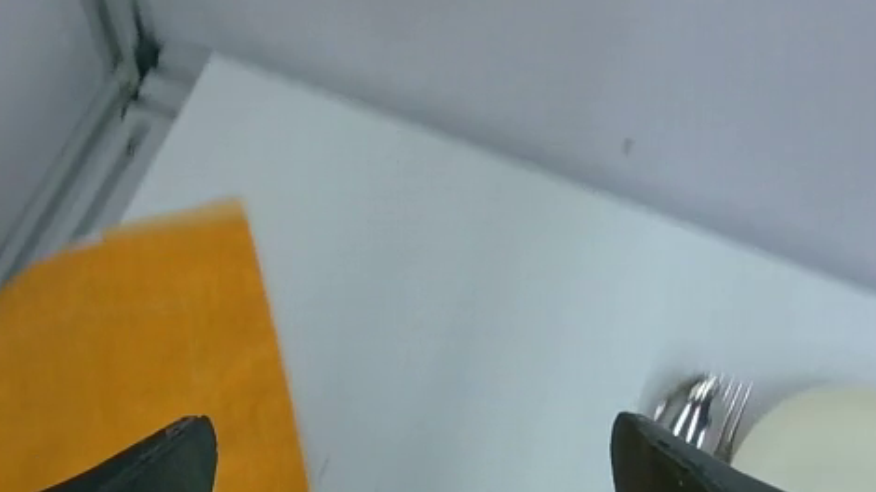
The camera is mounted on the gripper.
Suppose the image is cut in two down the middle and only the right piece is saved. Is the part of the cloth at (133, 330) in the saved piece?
No

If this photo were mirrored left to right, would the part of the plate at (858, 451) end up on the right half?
No

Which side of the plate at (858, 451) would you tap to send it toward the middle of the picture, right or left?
Right

